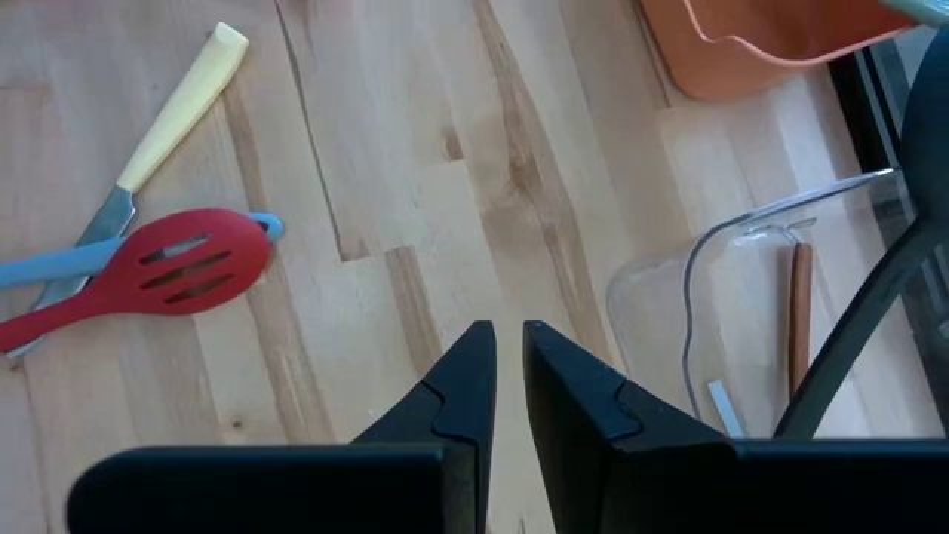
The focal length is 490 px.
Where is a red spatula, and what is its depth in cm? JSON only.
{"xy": [189, 261], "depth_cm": 25.3}
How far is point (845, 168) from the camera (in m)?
0.34
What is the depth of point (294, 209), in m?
0.28
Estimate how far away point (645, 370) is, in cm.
30.3
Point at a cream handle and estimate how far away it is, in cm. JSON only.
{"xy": [212, 68], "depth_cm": 27.5}
